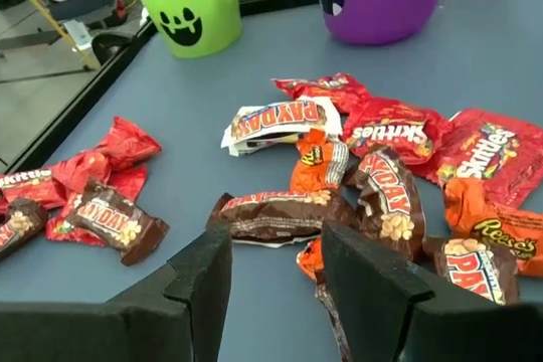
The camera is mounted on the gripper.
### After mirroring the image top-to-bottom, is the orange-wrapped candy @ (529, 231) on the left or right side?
right

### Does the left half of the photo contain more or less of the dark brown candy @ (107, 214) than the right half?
more

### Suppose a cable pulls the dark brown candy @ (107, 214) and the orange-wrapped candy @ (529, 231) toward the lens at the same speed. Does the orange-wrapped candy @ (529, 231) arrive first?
yes

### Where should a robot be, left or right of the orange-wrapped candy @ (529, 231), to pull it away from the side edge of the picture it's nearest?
left

